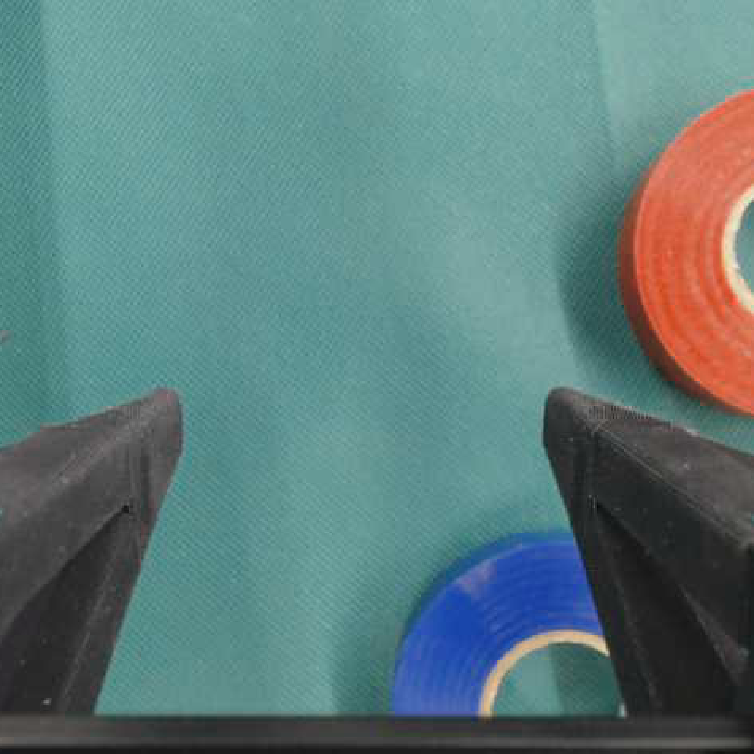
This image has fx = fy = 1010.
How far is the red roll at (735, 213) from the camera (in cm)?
21.7
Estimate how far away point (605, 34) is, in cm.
23.6
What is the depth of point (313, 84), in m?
0.238
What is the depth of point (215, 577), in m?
0.234
